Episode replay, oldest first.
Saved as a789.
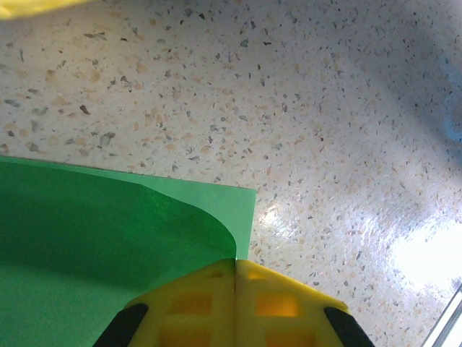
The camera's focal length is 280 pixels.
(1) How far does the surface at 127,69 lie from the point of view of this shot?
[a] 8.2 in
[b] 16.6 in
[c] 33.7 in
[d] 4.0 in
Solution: d
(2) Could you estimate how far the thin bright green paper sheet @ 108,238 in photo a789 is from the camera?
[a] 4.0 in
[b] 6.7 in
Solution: a
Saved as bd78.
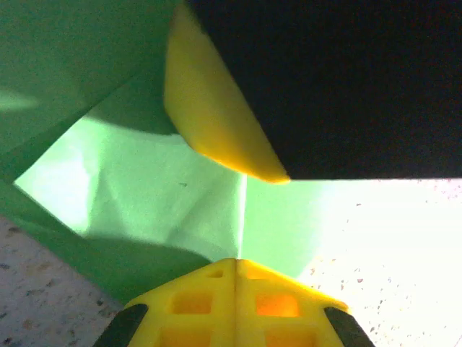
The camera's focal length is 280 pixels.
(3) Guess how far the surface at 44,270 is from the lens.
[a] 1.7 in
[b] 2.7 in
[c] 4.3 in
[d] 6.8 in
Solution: b
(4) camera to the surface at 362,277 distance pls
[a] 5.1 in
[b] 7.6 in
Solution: a
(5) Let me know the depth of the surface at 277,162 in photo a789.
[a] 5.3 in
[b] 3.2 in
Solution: a
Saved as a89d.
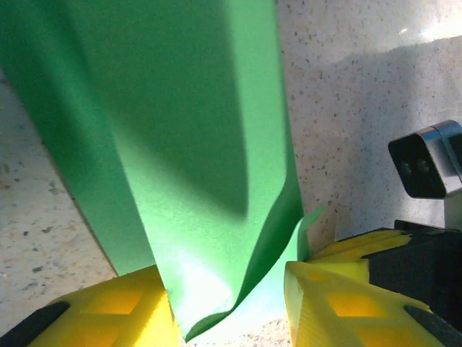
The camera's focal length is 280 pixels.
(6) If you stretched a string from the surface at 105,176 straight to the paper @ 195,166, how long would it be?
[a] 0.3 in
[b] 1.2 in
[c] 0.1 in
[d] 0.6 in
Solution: b
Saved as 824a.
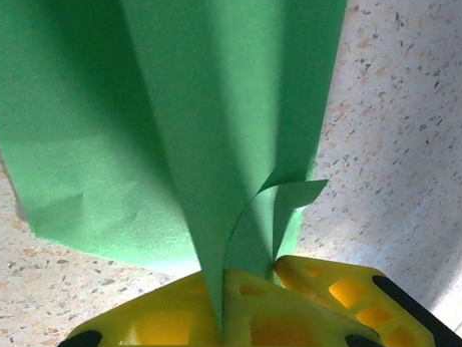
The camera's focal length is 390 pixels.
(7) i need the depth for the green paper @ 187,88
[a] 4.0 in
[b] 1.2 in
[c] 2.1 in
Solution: a
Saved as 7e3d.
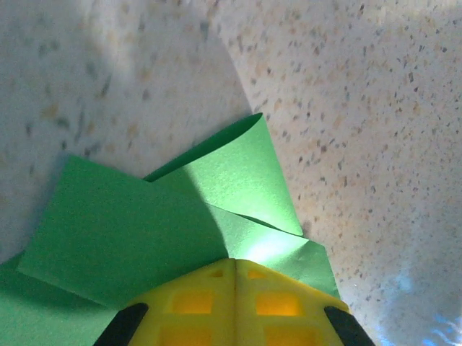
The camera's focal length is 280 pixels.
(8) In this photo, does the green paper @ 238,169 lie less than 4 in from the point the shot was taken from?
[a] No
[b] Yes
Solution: b
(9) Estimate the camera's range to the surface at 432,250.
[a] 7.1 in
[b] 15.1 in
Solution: a
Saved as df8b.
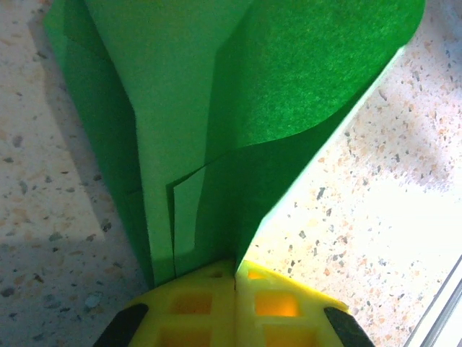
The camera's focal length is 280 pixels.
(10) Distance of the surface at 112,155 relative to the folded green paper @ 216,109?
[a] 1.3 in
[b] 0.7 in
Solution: a
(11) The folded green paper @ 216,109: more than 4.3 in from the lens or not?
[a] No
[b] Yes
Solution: a
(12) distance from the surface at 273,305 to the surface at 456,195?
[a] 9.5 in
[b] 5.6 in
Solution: b
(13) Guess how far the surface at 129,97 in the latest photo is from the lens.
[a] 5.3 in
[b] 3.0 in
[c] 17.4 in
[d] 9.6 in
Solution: b
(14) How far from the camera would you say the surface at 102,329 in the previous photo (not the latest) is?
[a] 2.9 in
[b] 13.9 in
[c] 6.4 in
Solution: a
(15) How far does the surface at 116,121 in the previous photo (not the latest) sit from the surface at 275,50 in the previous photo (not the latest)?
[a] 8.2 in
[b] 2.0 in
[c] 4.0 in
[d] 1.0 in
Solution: b
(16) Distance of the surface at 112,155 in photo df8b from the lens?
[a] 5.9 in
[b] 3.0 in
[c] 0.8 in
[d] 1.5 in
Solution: b
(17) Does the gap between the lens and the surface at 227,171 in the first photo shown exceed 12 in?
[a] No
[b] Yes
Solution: a
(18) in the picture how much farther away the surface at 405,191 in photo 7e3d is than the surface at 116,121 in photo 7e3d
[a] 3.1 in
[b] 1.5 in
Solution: a
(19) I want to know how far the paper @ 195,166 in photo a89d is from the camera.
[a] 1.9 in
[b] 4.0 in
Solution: b
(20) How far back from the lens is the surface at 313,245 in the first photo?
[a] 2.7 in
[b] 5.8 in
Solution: b
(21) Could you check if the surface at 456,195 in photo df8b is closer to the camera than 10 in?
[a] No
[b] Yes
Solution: b
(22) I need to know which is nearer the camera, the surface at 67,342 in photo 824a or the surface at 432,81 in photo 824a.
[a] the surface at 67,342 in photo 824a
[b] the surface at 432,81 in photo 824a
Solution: a
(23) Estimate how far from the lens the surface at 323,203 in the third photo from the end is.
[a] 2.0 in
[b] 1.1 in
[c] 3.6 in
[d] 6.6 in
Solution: d
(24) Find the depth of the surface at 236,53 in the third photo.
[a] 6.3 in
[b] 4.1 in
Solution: b
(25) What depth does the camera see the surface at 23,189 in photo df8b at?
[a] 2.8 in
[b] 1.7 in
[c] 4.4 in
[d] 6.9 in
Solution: a
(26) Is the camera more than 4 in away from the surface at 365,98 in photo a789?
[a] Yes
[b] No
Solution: a
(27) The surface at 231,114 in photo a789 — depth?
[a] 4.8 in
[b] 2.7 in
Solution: a
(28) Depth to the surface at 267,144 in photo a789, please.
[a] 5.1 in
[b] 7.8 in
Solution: a
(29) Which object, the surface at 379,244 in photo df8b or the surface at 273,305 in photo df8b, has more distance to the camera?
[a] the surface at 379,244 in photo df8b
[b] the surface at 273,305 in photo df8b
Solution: a
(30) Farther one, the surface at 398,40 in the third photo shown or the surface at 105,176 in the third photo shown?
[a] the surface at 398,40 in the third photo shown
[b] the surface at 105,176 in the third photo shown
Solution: a
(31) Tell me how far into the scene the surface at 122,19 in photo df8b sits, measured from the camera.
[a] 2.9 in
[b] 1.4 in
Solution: a
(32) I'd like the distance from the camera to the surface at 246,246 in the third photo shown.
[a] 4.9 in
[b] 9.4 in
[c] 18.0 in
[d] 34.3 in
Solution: a
